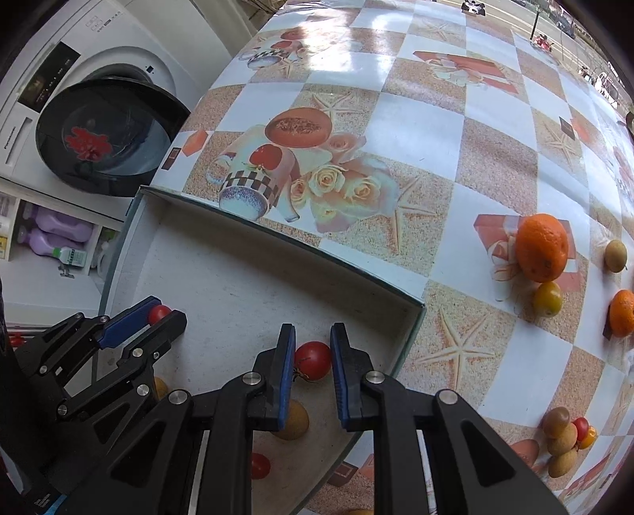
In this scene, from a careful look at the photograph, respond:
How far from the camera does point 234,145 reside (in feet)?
0.568

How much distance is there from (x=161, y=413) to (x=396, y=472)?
0.067 m

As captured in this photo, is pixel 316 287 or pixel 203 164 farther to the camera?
pixel 203 164

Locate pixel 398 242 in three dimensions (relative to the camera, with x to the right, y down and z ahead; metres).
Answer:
(0.050, -0.016, 0.132)

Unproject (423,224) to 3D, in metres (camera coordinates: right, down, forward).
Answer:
(0.065, -0.027, 0.129)

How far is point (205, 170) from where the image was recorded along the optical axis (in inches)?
6.98

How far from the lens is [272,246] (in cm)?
14.2

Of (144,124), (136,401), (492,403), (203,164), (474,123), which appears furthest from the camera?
(144,124)

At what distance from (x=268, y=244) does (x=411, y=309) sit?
0.287ft

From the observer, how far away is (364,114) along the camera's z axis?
0.147m

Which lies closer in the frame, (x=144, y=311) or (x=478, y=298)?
(x=478, y=298)

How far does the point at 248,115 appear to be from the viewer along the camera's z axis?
0.575 feet

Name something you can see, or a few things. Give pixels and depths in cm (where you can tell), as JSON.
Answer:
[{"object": "washing machine", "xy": [24, 107]}, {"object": "table", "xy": [416, 127], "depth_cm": 13.6}]

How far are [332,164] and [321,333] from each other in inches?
4.17

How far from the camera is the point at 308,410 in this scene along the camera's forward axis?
12.9 centimetres

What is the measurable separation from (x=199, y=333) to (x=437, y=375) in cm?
15.5

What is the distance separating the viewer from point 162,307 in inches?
5.98

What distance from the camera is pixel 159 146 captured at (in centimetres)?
54.3
